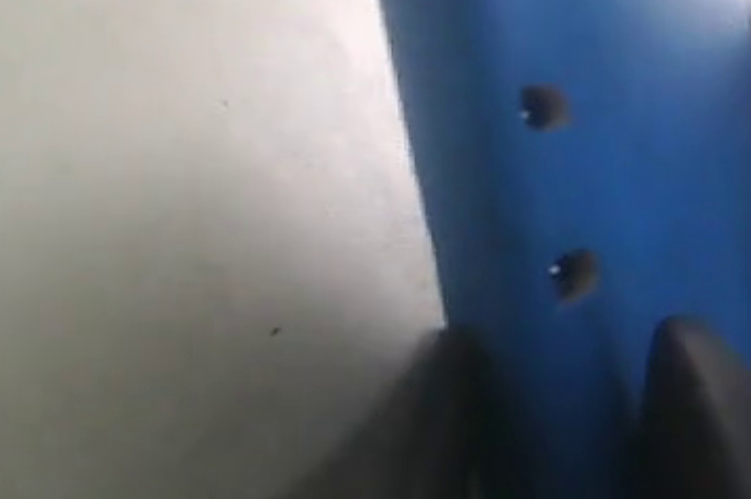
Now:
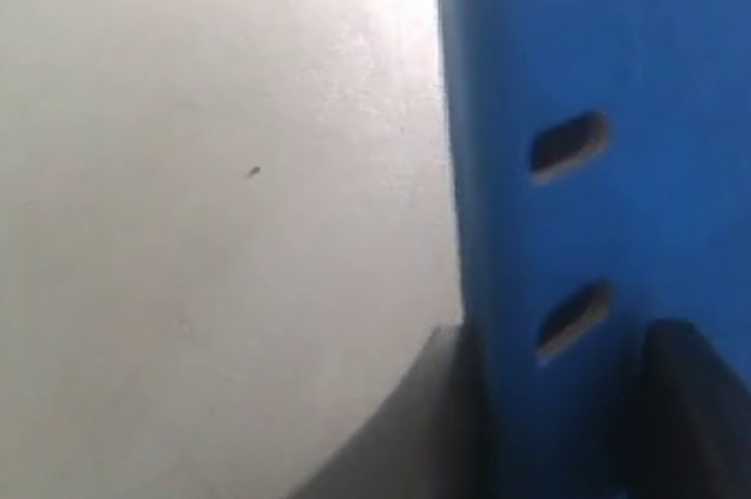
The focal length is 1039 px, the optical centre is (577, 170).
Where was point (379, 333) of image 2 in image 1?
hidden
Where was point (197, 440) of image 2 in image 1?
out of view
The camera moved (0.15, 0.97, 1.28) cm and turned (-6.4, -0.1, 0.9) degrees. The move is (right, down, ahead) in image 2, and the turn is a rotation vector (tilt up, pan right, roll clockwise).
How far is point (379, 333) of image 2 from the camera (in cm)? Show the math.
Same point in image 1: hidden, so can't triangulate
Depth by eye ~ 20.5 cm
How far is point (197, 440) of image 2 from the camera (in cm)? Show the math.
Same point in image 1: out of view, so can't triangulate
Depth by eye ~ 16.8 cm
